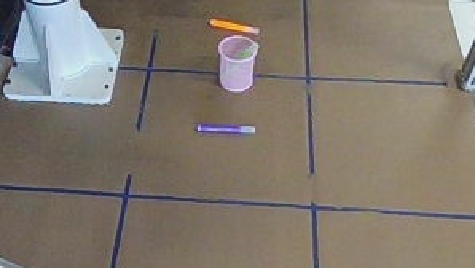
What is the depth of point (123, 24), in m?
1.577
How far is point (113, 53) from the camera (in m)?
1.471
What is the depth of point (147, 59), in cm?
150.4
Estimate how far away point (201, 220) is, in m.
1.217
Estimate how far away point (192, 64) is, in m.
1.493
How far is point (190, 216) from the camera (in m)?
1.225
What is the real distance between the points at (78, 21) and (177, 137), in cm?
34.9
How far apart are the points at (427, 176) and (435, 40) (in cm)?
47.7
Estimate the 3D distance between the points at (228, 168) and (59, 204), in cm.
37.2
